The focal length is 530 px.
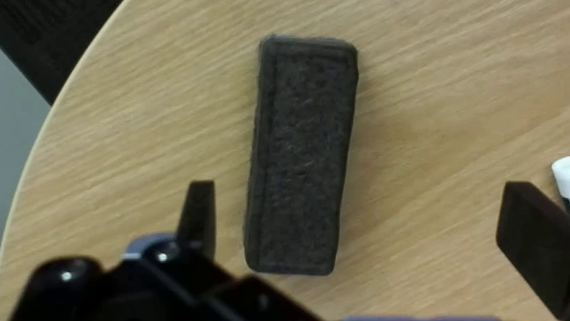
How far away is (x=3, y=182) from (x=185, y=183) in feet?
1.593

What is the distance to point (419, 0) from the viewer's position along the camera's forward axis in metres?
0.277

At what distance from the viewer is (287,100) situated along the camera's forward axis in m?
0.264

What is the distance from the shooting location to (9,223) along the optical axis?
0.296m

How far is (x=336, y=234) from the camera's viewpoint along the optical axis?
284mm

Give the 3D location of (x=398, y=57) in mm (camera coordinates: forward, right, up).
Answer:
(286, 61, 56)

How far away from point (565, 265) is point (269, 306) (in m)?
0.080

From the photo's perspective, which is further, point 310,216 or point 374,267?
point 374,267

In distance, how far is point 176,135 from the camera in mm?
287

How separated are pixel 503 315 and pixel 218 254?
0.179m

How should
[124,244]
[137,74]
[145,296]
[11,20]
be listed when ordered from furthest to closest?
[11,20], [124,244], [137,74], [145,296]

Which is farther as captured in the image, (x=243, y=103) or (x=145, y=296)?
(x=243, y=103)

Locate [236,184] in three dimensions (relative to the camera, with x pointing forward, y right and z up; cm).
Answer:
(29.9, -2.8, -1.3)

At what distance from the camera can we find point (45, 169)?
28.7 centimetres

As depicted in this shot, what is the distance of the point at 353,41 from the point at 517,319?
200 millimetres

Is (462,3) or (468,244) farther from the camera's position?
(468,244)

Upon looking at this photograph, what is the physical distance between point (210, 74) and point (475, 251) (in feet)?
0.613

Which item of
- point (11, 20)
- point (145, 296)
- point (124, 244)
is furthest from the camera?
point (11, 20)

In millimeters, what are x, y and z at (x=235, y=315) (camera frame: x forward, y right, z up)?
(89, -8, -26)

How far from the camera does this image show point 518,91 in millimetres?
296

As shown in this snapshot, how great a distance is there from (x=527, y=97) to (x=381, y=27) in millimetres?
91

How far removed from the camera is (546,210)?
0.140 metres

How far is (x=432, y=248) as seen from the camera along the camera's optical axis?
0.319 metres
